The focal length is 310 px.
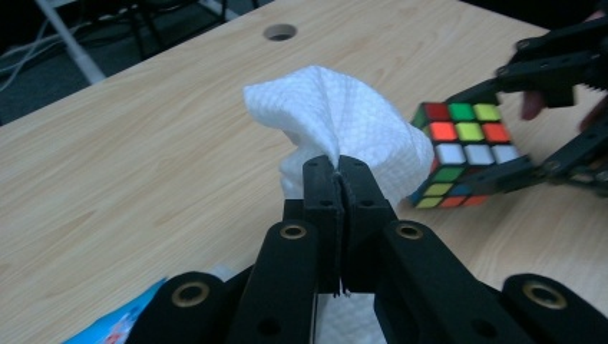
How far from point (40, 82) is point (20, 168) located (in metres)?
1.533

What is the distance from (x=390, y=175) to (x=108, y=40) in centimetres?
198.6

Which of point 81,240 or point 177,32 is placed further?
point 177,32

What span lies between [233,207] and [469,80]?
1.004ft

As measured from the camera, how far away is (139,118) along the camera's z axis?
357mm

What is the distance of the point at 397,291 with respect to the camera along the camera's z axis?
6.8cm

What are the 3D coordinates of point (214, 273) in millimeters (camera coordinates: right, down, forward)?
(-70, 78, 241)

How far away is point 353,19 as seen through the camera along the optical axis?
464mm

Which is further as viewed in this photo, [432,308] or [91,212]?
[91,212]

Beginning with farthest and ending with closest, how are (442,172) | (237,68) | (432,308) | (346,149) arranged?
(237,68) > (442,172) > (346,149) > (432,308)

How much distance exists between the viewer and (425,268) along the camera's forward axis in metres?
0.061

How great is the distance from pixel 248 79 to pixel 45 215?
0.830 feet

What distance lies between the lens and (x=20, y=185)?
12.05 inches

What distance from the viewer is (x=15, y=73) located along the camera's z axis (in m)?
1.478

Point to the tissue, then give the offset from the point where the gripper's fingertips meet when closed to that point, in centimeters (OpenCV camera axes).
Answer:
(343,118), offset (0.9, -3.2, 3.1)

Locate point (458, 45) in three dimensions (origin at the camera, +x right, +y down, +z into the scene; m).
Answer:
(0.204, -0.169, 0.411)

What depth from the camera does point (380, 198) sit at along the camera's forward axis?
83 millimetres

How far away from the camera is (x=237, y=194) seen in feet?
0.933
